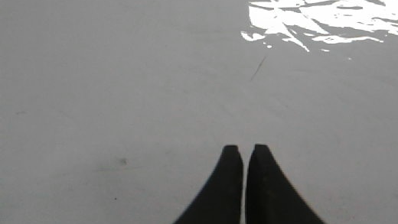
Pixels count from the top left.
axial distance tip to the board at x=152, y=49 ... 10cm.
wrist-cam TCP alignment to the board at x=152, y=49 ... Left by 5cm; up by 1cm.
